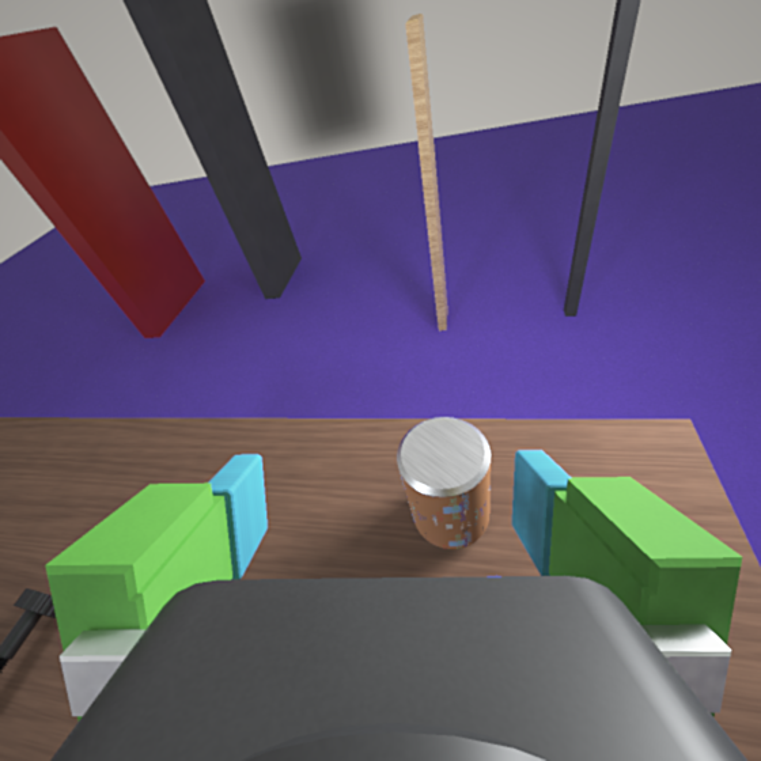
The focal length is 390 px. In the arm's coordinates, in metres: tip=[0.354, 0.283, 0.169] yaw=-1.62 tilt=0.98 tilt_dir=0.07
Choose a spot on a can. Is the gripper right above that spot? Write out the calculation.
Can: pixel (446, 480)
Spot straight below the gripper: (446, 651)
Gap right in the image ~ 0.018 m
Gap up in the image ~ 0.087 m
Image right, in the arm's axes = (cos(yaw), sin(yaw)) = (cos(-1.62), sin(-1.62)) = (-0.049, -0.999)
Image up, in the arm's axes = (-sin(yaw), cos(yaw)) = (0.999, -0.049)
Move = gap right * image right + gap up * image up = 0.018 * (-0.049, -0.999) + 0.087 * (0.999, -0.049) = (0.086, -0.022) m
New position = tip + move = (0.354, 0.283) + (0.086, -0.022) = (0.440, 0.261) m
Length of the move = sqrt(0.086**2 + (-0.022)**2) = 0.089 m
Lined up (within 0.02 m)? 0.089 >= 0.02, so no
